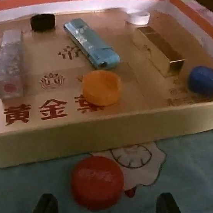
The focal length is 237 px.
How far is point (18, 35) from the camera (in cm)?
19.4
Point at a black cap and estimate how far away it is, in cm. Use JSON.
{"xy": [43, 22], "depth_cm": 24.2}
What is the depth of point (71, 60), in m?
0.206
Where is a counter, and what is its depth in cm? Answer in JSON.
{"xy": [207, 177], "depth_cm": 14.4}
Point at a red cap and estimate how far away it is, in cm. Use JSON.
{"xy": [98, 183], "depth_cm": 12.6}
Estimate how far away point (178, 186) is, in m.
0.138
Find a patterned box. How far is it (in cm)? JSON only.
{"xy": [12, 67], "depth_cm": 16.7}
